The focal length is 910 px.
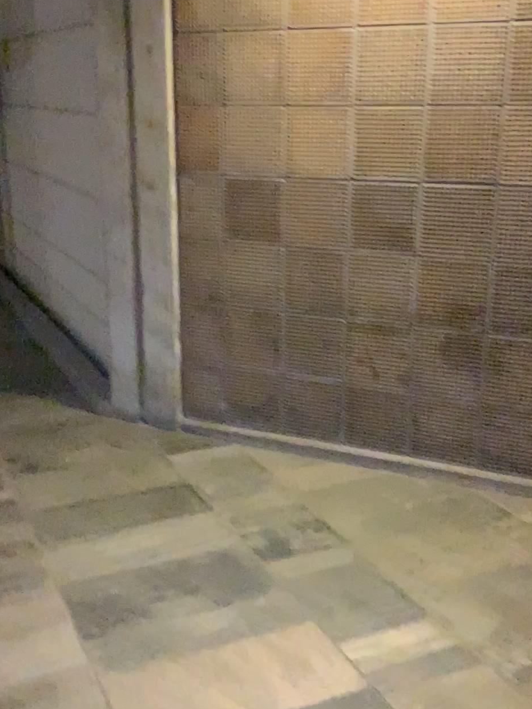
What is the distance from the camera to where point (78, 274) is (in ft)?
15.4

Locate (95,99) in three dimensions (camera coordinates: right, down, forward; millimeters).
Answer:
(-816, -1218, 4312)

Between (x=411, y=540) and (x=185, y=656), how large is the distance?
902mm

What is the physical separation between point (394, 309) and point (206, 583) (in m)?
1.21

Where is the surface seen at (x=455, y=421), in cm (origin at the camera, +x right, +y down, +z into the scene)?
(68, 24, 328)

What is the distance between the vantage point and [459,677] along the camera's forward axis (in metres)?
2.25

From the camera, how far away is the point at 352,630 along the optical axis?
2.44 m

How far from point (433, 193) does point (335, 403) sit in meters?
0.88

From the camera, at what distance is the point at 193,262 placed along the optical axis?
356cm

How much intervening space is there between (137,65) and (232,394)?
132cm

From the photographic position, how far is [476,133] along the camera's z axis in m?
2.98

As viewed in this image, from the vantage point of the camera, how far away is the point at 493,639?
2.41m

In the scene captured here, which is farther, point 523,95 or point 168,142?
point 168,142

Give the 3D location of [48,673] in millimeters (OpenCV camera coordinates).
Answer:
(-536, 784, 2244)

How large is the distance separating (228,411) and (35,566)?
118 cm

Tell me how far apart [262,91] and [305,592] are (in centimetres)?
175

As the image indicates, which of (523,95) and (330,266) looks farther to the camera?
(330,266)

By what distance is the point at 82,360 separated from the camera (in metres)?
4.37

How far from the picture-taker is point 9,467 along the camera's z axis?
11.2 feet

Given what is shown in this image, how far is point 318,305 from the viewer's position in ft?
11.1
